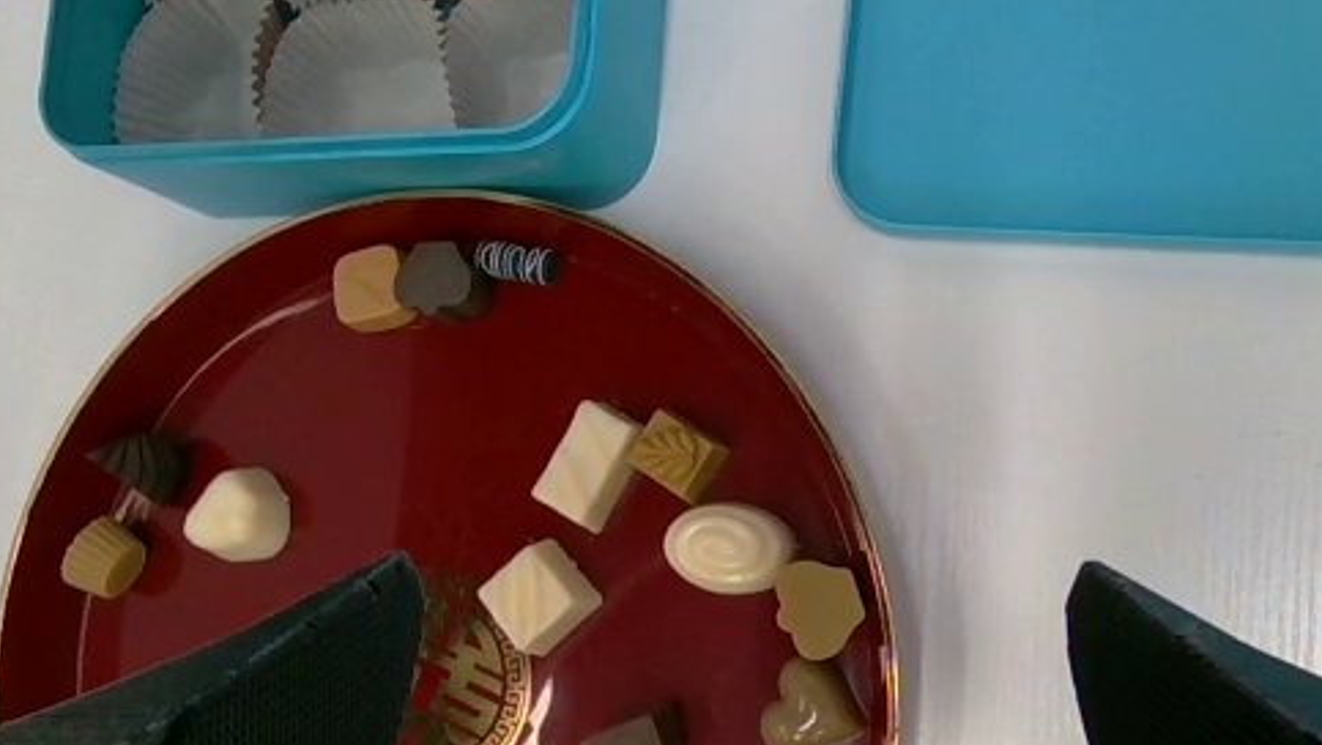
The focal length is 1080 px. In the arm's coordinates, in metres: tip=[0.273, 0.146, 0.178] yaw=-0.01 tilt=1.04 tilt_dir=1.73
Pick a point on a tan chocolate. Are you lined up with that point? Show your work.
Tan chocolate: at (674, 453)
Where the gripper would land if it went straight down: (894, 597)
Offset right in the image ≈ -0.064 m
Offset up in the image ≈ 0.040 m
Image right, in the arm's axes = (cos(yaw), sin(yaw)) = (cos(-0.01), sin(-0.01)) = (1.000, -0.010)
Image up, in the arm's axes = (-sin(yaw), cos(yaw)) = (0.010, 1.000)
Move = offset right × image right + offset up × image up = -0.064 × (1.000, -0.010) + 0.040 × (0.010, 1.000) = (-0.064, 0.041) m
Goal = tip + move = (0.273, 0.146) + (-0.064, 0.041) = (0.209, 0.187) m
Length of the move = √((-0.064)² + 0.041²) = 0.076 m
Lined up (within 0.02 m)? 0.076 ≥ 0.02, so no
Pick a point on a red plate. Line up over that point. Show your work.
Red plate: at (406, 439)
Where the gripper would land if it went straight down: (894, 597)
Offset right in the image ≈ -0.163 m
Offset up in the image ≈ 0.050 m
Image right, in the arm's axes = (cos(yaw), sin(yaw)) = (cos(-0.01), sin(-0.01)) = (1.000, -0.010)
Image up, in the arm's axes = (-sin(yaw), cos(yaw)) = (0.010, 1.000)
Move = offset right × image right + offset up × image up = -0.163 × (1.000, -0.010) + 0.050 × (0.010, 1.000) = (-0.163, 0.052) m
Goal = tip + move = (0.273, 0.146) + (-0.163, 0.052) = (0.110, 0.198) m
Length of the move = √((-0.163)² + 0.052²) = 0.171 m
Lined up to begin with (within 0.02 m)? 0.171 ≥ 0.02, so no
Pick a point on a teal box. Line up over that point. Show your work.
Teal box: at (581, 152)
Where the gripper would land if it went straight down: (894, 597)
Offset right in the image ≈ -0.086 m
Offset up in the image ≈ 0.126 m
Image right, in the arm's axes = (cos(yaw), sin(yaw)) = (cos(-0.01), sin(-0.01)) = (1.000, -0.010)
Image up, in the arm's axes = (-sin(yaw), cos(yaw)) = (0.010, 1.000)
Move = offset right × image right + offset up × image up = -0.086 × (1.000, -0.010) + 0.126 × (0.010, 1.000) = (-0.085, 0.127) m
Goal = tip + move = (0.273, 0.146) + (-0.085, 0.127) = (0.188, 0.273) m
Length of the move = √((-0.085)² + 0.127²) = 0.153 m
Lined up to begin with (within 0.02 m)? 0.153 ≥ 0.02, so no
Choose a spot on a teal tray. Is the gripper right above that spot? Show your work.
Teal tray: at (1189, 23)
Where the gripper would land if it went straight down: (894, 597)
Offset right in the image ≈ 0.083 m
Offset up in the image ≈ 0.163 m
Image right, in the arm's axes = (cos(yaw), sin(yaw)) = (cos(-0.01), sin(-0.01)) = (1.000, -0.010)
Image up, in the arm's axes = (-sin(yaw), cos(yaw)) = (0.010, 1.000)
Move = offset right × image right + offset up × image up = 0.083 × (1.000, -0.010) + 0.163 × (0.010, 1.000) = (0.085, 0.162) m
Goal = tip + move = (0.273, 0.146) + (0.085, 0.162) = (0.358, 0.308) m
Length of the move = √(0.085² + 0.162²) = 0.183 m
Lined up (within 0.02 m)? 0.183 ≥ 0.02, so no
